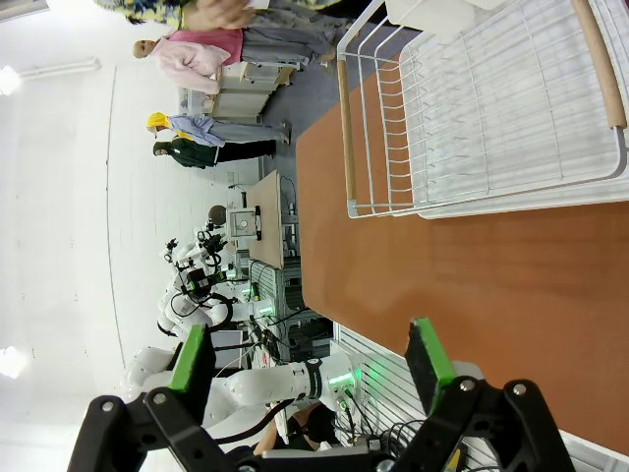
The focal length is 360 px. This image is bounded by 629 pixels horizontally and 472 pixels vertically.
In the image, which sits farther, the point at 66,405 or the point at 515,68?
the point at 66,405

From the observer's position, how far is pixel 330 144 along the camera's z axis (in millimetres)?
972

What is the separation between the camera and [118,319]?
4591mm

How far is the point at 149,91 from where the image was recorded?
190.22 inches

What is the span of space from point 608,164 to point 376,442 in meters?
0.910

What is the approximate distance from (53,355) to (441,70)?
5.799 meters

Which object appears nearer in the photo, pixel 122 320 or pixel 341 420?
pixel 341 420

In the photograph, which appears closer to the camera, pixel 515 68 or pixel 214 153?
pixel 515 68

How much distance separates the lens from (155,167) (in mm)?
4991

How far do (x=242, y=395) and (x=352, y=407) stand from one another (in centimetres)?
35.4

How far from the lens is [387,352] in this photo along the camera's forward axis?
2.964 feet

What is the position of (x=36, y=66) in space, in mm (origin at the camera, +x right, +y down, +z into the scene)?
(-4310, -2741, 3757)

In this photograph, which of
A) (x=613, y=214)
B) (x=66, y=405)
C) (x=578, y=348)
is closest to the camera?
(x=613, y=214)

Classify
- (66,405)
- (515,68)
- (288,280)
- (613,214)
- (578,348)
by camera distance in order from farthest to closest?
(66,405)
(288,280)
(515,68)
(578,348)
(613,214)

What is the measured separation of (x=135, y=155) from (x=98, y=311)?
238.4 centimetres

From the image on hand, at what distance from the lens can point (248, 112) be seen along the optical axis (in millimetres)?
5683

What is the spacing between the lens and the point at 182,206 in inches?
204.50

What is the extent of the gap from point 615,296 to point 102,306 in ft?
18.070

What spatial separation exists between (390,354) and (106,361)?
5.080m

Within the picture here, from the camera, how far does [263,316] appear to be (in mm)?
2168

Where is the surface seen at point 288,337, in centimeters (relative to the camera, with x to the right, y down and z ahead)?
(-16.7, 58.4, 215.4)

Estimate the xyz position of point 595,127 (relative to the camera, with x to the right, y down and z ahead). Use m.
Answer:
(0.295, -0.122, 0.277)

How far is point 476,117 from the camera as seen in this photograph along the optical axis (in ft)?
1.496
